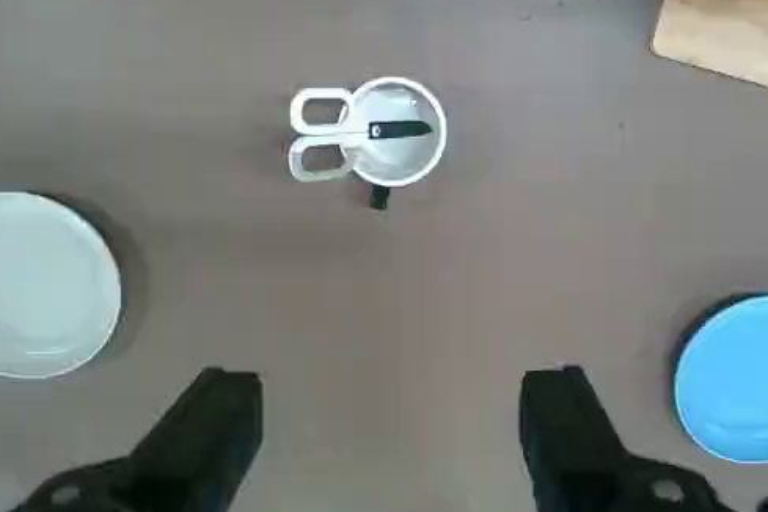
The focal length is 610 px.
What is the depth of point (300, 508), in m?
0.699
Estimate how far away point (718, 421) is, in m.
0.684
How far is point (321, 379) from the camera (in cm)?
66.9
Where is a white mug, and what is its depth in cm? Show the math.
Pixel: (394, 162)
Edges: (297, 132), (446, 132)
Apparent size = 446 - 297 = 149 px
Physical size ≈ 13.3 cm
Depth = focal length · physical size / apparent size = 610 · 13.3 / 149 = 54.4 cm
